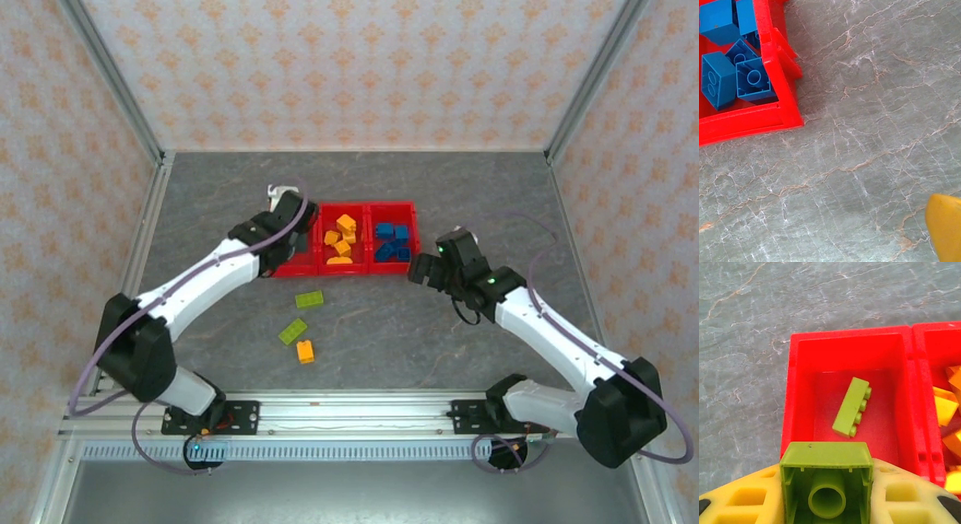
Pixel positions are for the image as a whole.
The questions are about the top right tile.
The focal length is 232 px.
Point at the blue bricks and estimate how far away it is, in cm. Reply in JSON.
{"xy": [731, 75], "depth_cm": 20.8}
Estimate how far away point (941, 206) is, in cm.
8.4
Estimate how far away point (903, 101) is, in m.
0.203
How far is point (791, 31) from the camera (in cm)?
24.5
